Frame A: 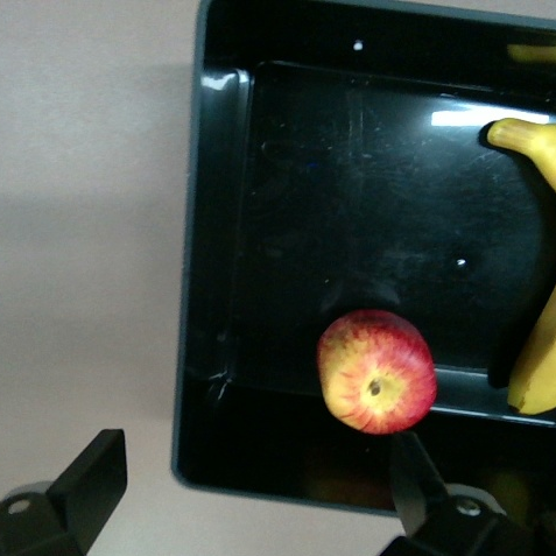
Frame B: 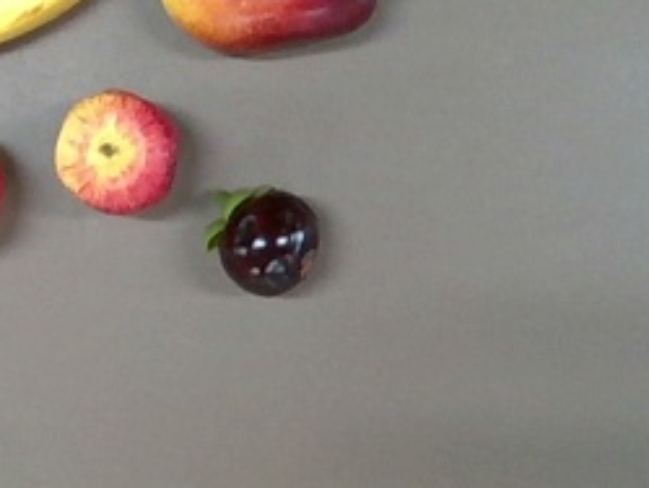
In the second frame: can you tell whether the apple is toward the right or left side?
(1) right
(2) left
(2)
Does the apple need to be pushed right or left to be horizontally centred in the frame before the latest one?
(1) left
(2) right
(1)
